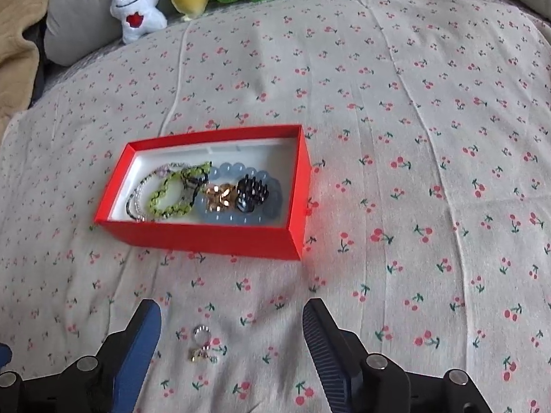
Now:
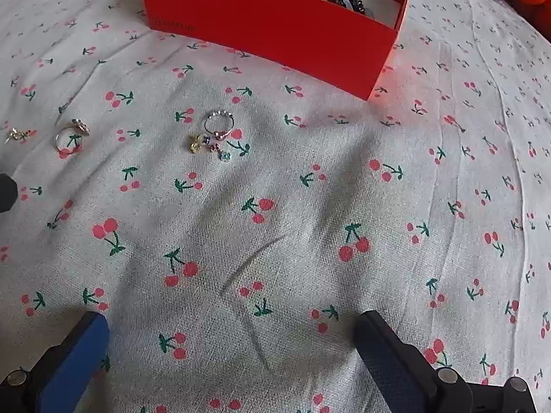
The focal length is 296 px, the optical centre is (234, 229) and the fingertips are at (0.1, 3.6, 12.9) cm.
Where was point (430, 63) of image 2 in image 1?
[353, 166]
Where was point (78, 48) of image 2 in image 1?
[88, 283]
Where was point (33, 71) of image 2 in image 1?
[67, 311]
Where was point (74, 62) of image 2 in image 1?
[93, 300]
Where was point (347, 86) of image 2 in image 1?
[281, 256]
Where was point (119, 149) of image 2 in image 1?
[153, 369]
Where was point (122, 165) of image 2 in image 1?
[159, 380]
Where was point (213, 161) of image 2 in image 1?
[209, 364]
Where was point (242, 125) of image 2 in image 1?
[217, 333]
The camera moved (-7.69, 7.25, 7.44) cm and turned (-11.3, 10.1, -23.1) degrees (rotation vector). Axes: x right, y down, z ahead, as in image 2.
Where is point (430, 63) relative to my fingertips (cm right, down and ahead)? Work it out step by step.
Same point in image 1: (353, 166)
Lens distortion: too large to triangulate
Depth by eye ≈ 17.7 cm
Right of the camera ≈ 16.5 cm
Down from the camera ≈ -14.0 cm
From the fingertips = (right, down, depth) - fingertips = (16.5, -14.0, 17.7) - (0.1, 3.6, 12.9) = (16.4, -17.6, 4.8) cm
Would the fingertips close on that exact spot? no
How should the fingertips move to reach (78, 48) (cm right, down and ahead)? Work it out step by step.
Same point in image 1: (88, 283)
Lens distortion: too large to triangulate
Depth by eye ≈ 17.4 cm
Right of the camera ≈ -12.2 cm
Down from the camera ≈ -14.2 cm
From the fingertips = (right, down, depth) - fingertips = (-12.2, -14.2, 17.4) - (0.1, 3.6, 12.9) = (-12.3, -17.8, 4.5) cm
Would the fingertips close on that exact spot? no
